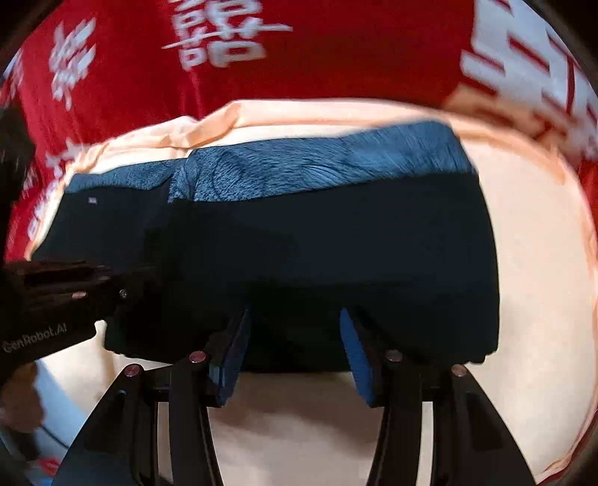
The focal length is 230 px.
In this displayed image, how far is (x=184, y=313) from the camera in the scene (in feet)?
0.443

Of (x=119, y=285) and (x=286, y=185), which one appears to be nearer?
(x=119, y=285)

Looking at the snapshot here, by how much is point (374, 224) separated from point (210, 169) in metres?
0.121

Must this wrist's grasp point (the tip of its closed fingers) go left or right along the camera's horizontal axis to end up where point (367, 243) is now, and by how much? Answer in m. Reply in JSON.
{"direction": "right", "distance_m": 0.039}

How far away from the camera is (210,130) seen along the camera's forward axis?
248 millimetres

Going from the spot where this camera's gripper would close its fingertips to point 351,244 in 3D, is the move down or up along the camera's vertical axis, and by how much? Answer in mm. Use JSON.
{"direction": "up", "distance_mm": 42}

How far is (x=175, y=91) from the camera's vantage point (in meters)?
0.233

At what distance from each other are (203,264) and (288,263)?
5.7cm

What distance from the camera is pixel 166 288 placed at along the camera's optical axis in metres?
0.142

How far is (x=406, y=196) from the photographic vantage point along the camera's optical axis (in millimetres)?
122

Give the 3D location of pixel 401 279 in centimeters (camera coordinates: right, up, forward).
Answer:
(5.5, -1.3, 10.7)

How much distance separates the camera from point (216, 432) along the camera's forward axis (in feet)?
0.407

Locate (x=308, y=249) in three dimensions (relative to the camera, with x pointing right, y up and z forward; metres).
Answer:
(0.008, 0.002, 0.127)

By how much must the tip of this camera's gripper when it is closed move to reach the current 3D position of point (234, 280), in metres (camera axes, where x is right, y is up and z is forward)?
(-0.036, 0.021, 0.002)

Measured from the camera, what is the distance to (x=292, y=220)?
136 mm

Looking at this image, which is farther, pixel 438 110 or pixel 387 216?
pixel 438 110

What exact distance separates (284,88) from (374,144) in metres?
0.161

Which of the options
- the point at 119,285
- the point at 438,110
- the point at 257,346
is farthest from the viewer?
the point at 438,110

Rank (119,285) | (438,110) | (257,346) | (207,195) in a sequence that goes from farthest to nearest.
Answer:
1. (438,110)
2. (207,195)
3. (257,346)
4. (119,285)

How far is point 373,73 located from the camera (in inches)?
6.89

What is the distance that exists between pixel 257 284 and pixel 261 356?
0.133ft

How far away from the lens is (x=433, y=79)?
15.5 cm

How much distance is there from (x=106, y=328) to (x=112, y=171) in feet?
0.679

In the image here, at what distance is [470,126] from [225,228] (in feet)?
0.935

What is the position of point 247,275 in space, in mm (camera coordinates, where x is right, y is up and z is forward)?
(-26, -12, 130)

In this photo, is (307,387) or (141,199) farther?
(141,199)

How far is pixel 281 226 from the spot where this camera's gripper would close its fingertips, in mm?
54
